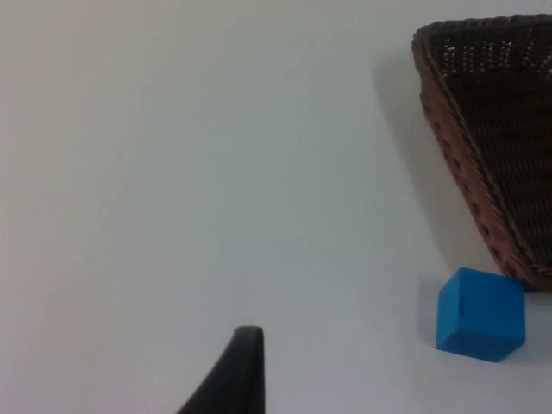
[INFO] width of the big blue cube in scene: 0.068 meters.
